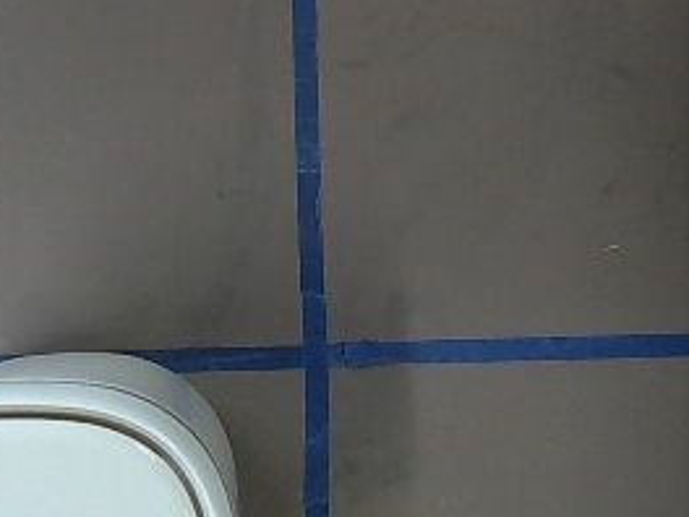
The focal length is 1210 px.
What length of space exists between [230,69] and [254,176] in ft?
0.146

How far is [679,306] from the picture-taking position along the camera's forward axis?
0.510 meters

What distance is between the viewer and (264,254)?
499 millimetres

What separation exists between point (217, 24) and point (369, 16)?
62 millimetres

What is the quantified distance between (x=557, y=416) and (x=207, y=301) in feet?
0.509

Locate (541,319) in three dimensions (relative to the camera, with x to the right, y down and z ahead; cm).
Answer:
(8.3, 2.6, 50.7)

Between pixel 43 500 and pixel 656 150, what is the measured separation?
28.9cm

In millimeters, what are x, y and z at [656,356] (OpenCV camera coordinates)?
(132, 41, 510)

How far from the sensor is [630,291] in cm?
50.8

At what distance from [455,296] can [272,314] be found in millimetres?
77

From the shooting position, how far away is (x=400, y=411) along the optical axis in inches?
19.91

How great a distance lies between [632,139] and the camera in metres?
0.505

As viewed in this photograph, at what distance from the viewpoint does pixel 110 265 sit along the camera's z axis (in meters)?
0.496

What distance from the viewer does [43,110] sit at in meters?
0.491

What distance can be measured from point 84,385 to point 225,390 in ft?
0.409

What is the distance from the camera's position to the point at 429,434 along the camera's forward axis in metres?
0.507

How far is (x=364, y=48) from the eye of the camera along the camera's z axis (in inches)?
19.58

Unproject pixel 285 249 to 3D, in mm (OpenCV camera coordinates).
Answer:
(-24, -4, 500)
